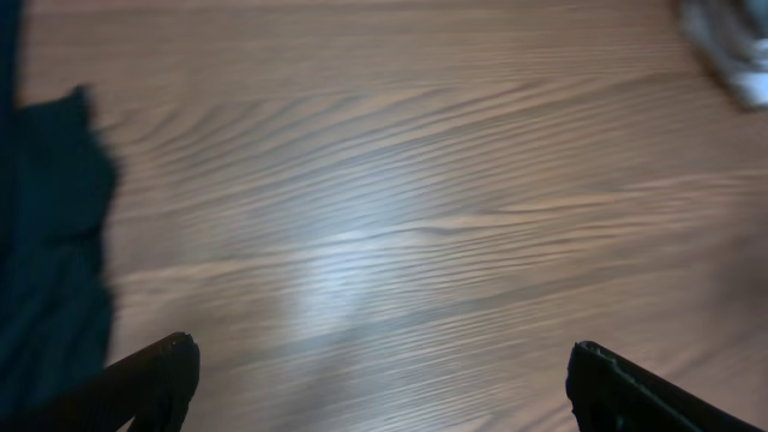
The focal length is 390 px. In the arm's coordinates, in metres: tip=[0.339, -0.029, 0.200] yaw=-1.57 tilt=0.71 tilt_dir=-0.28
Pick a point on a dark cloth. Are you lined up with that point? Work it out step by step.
Dark cloth: at (57, 169)
Going straight down, the gripper lands at: (320, 320)
Offset right in the image ≈ -0.183 m
Offset up in the image ≈ 0.099 m
Image right, in the arm's axes = (cos(yaw), sin(yaw)) = (cos(-1.57), sin(-1.57)) = (0.001, -1.000)
Image up, in the arm's axes = (-sin(yaw), cos(yaw)) = (1.000, 0.001)
Move = offset right × image right + offset up × image up = -0.183 × (0.001, -1.000) + 0.099 × (1.000, 0.001) = (0.099, 0.183) m
Goal = tip + move = (0.339, -0.029) + (0.099, 0.183) = (0.438, 0.154) m
Distance to move = √(0.099² + 0.183²) = 0.208 m
Lined up (within 0.02 m)? 0.208 ≥ 0.02, so no
